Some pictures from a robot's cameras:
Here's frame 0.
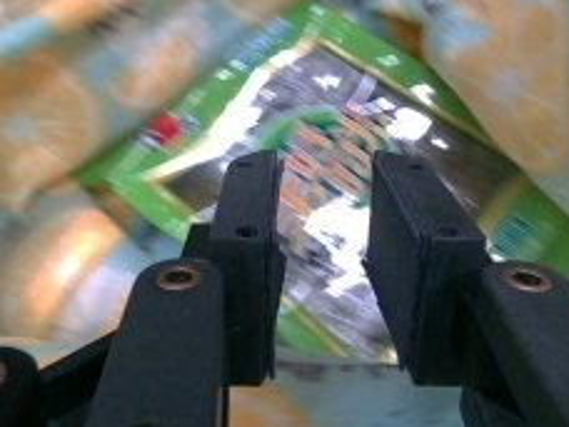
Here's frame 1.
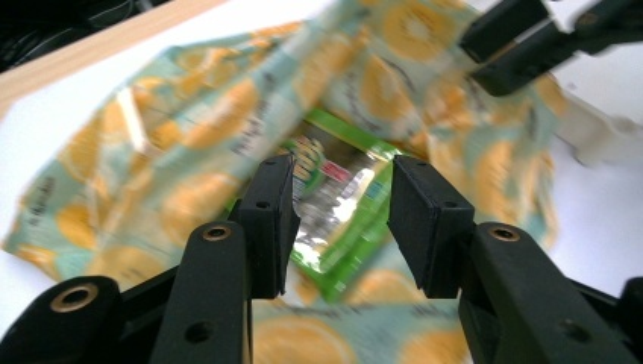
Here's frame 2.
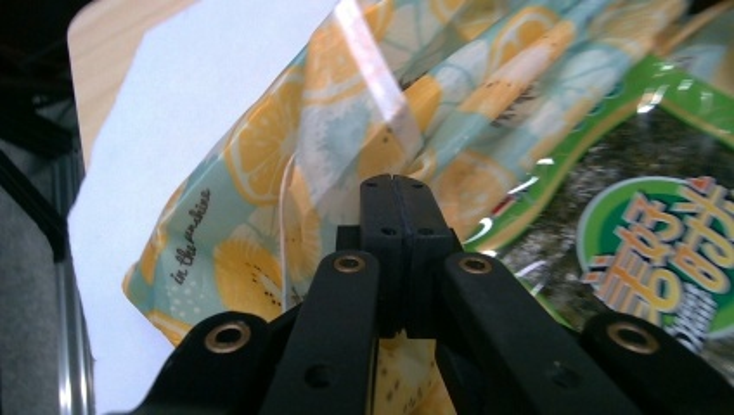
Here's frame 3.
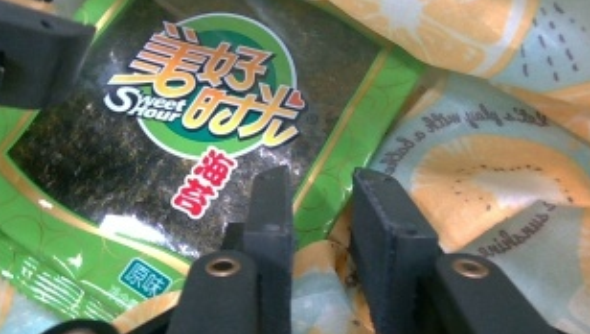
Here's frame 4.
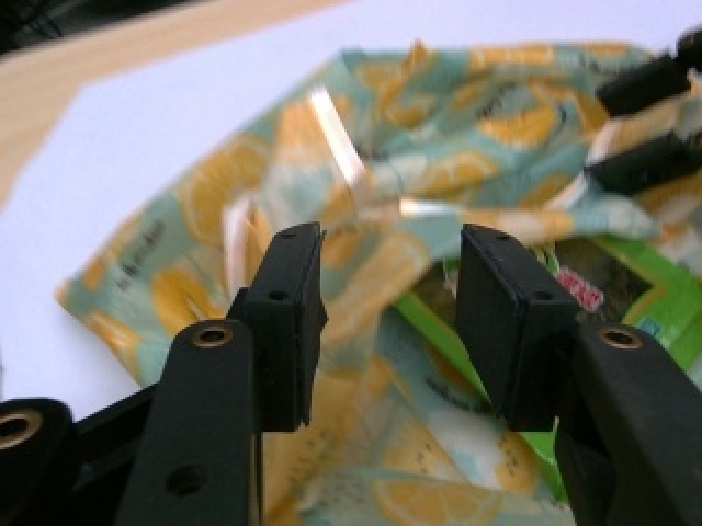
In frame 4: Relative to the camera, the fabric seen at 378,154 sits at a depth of two hundred twenty-seven millimetres.
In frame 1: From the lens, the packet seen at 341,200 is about two hundred twelve millimetres away.
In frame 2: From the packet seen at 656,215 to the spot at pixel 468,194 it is fifty-nine millimetres.
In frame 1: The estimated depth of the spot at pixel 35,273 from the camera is two hundred twenty millimetres.
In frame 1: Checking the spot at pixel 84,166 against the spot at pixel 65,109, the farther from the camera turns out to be the spot at pixel 65,109.
